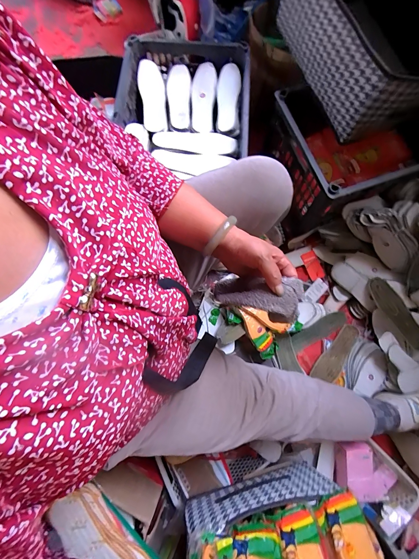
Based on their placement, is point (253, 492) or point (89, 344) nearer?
point (89, 344)

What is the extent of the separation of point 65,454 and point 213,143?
747 mm

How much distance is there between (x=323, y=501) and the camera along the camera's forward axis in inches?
17.02

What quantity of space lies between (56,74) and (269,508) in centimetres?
62.9

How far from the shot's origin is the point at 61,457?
195 mm

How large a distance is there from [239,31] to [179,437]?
1.168m

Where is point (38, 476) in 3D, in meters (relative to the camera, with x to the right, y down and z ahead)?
(-0.127, 0.145, 0.195)

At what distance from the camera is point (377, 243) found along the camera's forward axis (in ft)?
2.422

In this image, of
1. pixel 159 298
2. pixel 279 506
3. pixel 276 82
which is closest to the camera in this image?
pixel 159 298

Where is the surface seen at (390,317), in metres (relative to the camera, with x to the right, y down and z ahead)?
(0.517, 0.109, 0.754)

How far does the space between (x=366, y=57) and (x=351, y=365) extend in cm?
73.5

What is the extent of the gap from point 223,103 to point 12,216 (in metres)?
0.781

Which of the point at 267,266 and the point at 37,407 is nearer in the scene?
the point at 37,407

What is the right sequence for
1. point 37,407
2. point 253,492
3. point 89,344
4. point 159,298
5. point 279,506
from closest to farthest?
point 37,407 < point 89,344 < point 159,298 < point 279,506 < point 253,492

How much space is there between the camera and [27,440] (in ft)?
0.543

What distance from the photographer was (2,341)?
0.492 feet

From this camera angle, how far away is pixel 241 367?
20.09 inches

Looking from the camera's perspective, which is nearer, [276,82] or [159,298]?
[159,298]

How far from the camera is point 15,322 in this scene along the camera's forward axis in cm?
16.7

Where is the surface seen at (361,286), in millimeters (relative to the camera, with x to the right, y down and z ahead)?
(455, 21, 787)

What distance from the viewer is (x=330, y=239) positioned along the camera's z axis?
0.812 m

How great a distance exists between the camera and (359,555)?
407mm

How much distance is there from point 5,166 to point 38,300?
86mm
